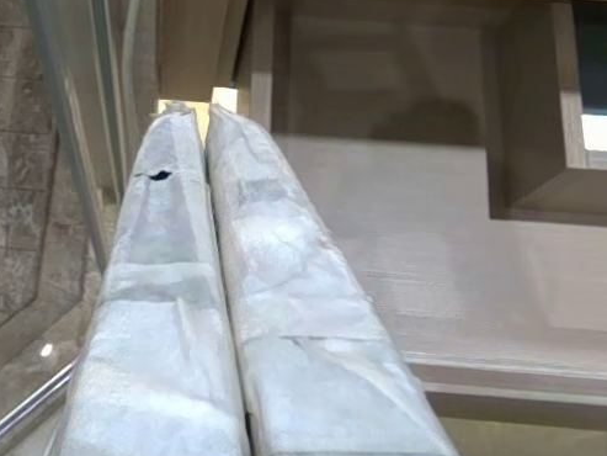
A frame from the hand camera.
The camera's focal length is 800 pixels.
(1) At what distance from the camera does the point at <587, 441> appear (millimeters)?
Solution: It's roughly 910 millimeters from the lens.
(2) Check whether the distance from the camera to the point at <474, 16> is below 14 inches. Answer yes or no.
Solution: No
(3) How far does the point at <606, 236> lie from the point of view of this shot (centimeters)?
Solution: Approximately 76.7 centimeters.
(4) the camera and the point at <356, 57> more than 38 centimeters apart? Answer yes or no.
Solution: Yes
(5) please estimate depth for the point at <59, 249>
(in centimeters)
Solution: It's about 88.3 centimeters away.
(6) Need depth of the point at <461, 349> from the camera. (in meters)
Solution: Around 0.716 meters.
